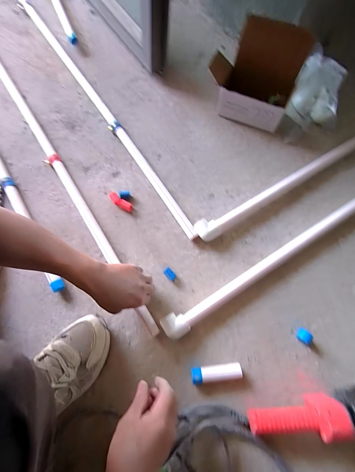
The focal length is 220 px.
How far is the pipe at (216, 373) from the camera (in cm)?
45.6
